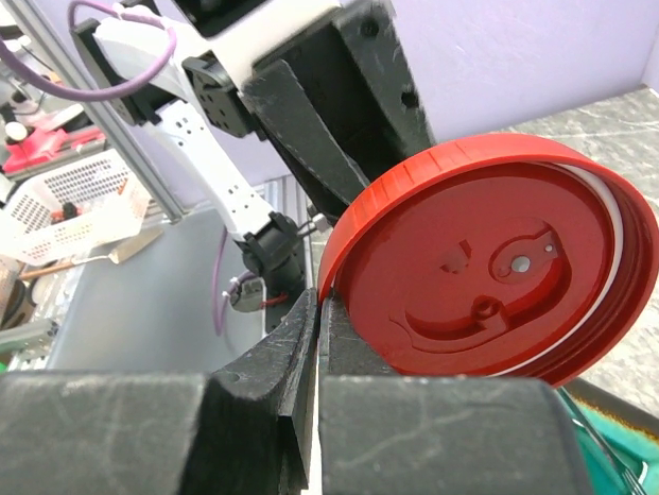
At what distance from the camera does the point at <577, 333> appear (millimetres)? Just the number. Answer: 170
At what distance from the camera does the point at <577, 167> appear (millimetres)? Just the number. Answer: 115
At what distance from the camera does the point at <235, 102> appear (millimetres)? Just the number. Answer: 295
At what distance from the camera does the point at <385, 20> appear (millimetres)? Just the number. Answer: 168
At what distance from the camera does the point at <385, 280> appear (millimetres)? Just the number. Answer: 147
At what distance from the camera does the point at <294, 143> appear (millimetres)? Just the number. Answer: 179
